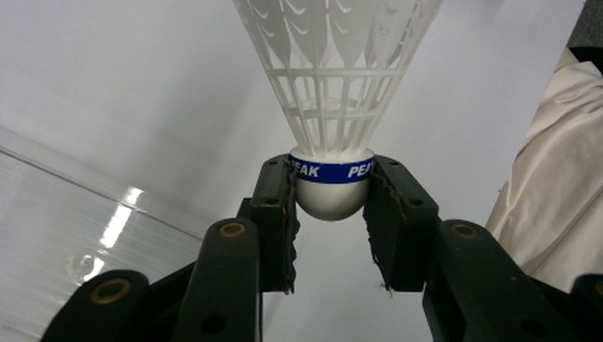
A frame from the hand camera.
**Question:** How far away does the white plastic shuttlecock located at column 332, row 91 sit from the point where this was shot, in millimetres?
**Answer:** Roughly 78 mm.

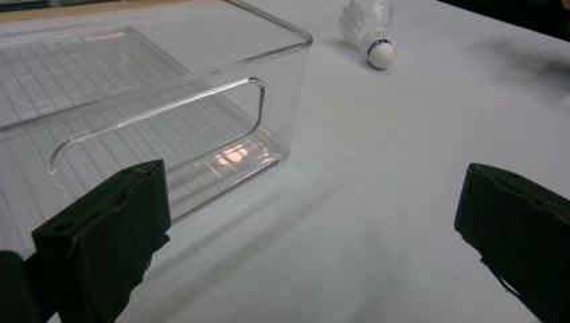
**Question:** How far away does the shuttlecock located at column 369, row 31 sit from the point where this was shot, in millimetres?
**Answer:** Roughly 306 mm.

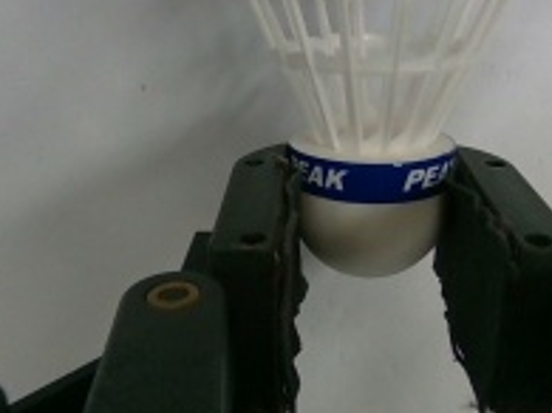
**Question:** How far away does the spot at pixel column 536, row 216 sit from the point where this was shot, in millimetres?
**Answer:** Roughly 78 mm.

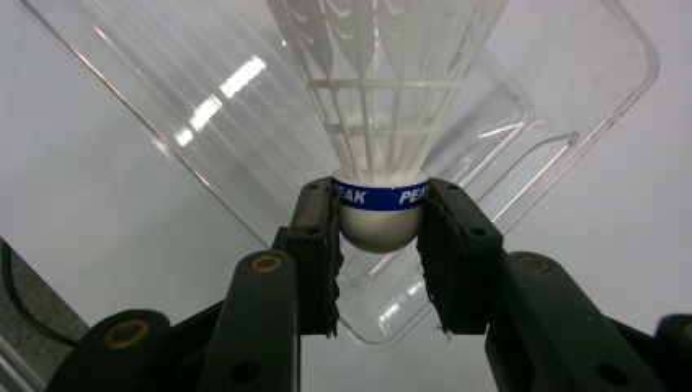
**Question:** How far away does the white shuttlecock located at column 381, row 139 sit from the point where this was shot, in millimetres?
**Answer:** Roughly 85 mm.

